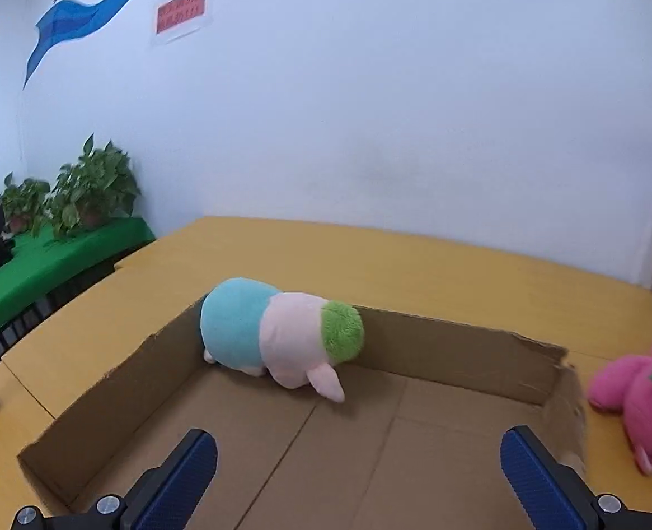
Tell which is farther away: the yellow table at pixel (413,265) or the shallow cardboard box at pixel (469,355). Tell me briefly.
I think the yellow table.
Let me check the distance from the yellow table at pixel (413,265) to the shallow cardboard box at pixel (469,355). (in meters) Tell me briefly.
0.33 m or so.
Looking at this photo, what's the depth of the point at (512,91) (meters)? Tell me briefly.
I'd say 0.61 m.
